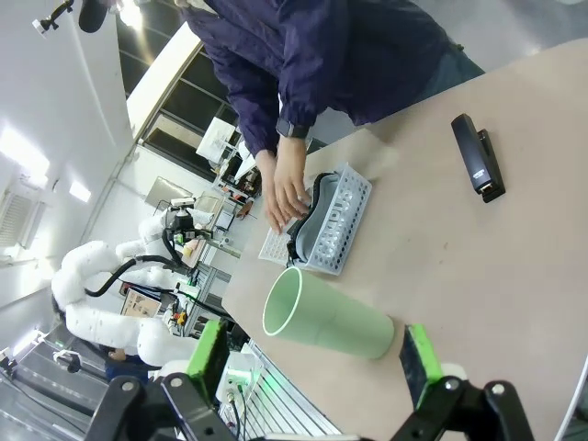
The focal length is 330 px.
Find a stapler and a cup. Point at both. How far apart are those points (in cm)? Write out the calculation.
Stapler: at (478, 156), depth ≈ 35.4 cm
Cup: at (327, 322), depth ≈ 36.7 cm
Offset across the image ≈ 26.7 cm
Depth offset = 36.7 - 35.4 = 1.3 cm
Distance = √(offset across the image² + depth offset²) = √(26.7² + 1.3²) = 26.7 cm
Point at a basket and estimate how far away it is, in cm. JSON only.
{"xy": [343, 225], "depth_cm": 61.0}
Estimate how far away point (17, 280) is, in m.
2.70
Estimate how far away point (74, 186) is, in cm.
360.6
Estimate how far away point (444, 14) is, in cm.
216.3
